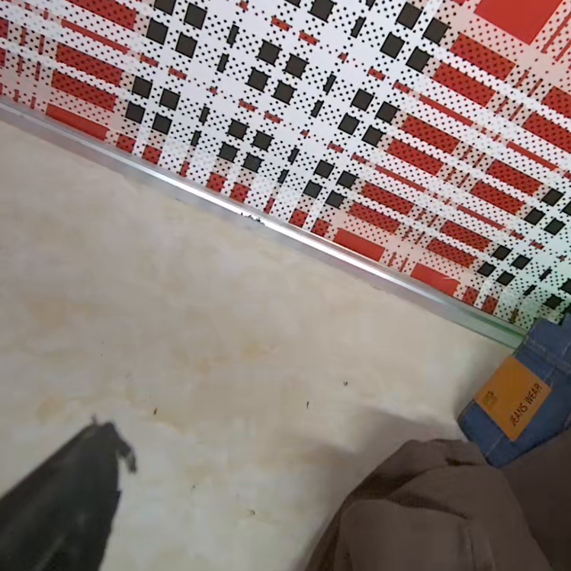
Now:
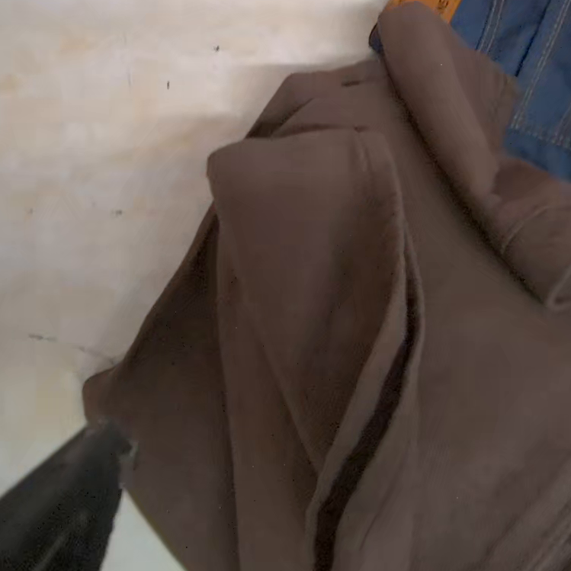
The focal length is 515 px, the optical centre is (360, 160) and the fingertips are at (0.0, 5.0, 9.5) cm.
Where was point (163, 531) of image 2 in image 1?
out of view
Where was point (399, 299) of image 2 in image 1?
out of view
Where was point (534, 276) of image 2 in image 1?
out of view
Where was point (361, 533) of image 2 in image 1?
out of view
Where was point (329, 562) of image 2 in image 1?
out of view
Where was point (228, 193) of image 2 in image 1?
[366, 551]
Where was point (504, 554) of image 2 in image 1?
out of view
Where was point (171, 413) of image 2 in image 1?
out of view
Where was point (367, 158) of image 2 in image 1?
[473, 552]
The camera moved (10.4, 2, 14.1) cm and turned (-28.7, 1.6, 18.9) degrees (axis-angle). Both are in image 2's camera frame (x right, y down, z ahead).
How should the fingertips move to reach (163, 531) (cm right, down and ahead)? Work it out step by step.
Same point in image 1: out of view, so can't triangulate
Depth ≈ 23.8 cm
Right of the camera ≈ -9.2 cm
Down from the camera ≈ 16.1 cm
Offset = (right, down, depth) - fingertips = (-9.2, 16.1, 23.8) - (0.0, 5.0, 9.5) = (-9.2, 11.1, 14.3) cm
Would the fingertips close on that exact spot? no
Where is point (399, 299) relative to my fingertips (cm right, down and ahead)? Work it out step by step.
Same point in image 1: out of view, so can't triangulate
Depth ≈ 19.9 cm
Right of the camera ≈ 1.5 cm
Down from the camera ≈ 5.0 cm
Offset = (right, down, depth) - fingertips = (1.5, 5.0, 19.9) - (0.0, 5.0, 9.5) = (1.5, 0.0, 10.4) cm
Would the fingertips close on that exact spot? no
